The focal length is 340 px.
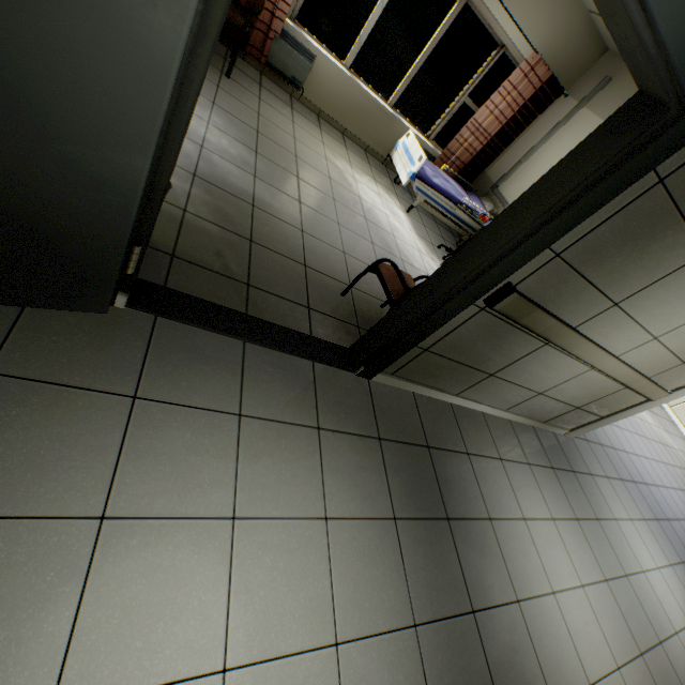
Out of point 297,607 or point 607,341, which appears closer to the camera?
point 297,607

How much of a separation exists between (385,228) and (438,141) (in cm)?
296

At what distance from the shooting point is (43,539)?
3.76ft

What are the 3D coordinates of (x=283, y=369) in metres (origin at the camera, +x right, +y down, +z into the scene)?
(-0.38, 0.17, 2.18)

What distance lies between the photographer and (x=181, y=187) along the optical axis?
2.57 metres

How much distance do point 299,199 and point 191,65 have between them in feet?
8.66

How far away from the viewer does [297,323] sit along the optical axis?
2504 millimetres

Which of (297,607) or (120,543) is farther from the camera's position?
(297,607)

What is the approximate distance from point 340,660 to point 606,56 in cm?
819

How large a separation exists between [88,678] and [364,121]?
6799 mm

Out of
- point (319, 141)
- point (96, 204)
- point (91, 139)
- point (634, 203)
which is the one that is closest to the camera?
point (91, 139)

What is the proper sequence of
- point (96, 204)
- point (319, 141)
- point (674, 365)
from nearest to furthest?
1. point (96, 204)
2. point (674, 365)
3. point (319, 141)

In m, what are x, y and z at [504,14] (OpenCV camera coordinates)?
(2.31, -4.68, 4.89)

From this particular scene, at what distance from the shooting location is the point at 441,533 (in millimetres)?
2223

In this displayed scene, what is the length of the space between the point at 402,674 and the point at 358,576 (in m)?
0.44

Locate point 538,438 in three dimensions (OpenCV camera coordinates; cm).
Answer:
(223, 109, 389)

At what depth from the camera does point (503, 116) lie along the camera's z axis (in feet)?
19.0

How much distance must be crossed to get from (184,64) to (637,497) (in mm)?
6597

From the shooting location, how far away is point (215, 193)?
2.79 meters

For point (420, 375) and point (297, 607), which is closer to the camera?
point (297, 607)

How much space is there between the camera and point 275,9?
4438mm

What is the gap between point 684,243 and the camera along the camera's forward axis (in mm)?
1907

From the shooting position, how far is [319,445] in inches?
79.9
